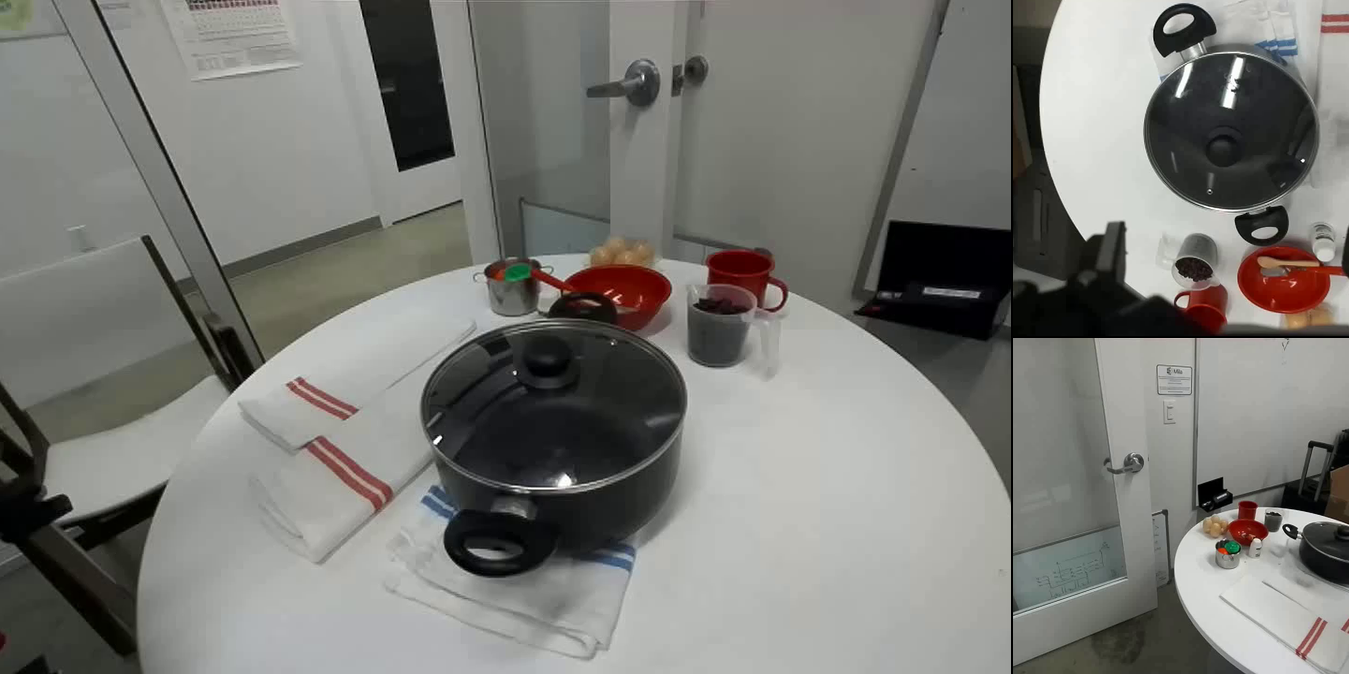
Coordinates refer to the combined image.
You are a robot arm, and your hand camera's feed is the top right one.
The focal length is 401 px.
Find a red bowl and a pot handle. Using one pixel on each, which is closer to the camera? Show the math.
Red bowl: at (1283, 291), depth ~ 80.9 cm
Pot handle: at (1201, 28), depth ~ 50.3 cm
Compare the depths: 50.3 < 80.9
Closer: pot handle
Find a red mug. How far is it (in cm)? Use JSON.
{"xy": [1207, 299], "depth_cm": 83.4}
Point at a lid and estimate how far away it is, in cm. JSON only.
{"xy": [1229, 124], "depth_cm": 55.9}
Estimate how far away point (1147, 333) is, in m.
0.088
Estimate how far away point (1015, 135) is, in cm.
94.4
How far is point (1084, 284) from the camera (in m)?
0.113
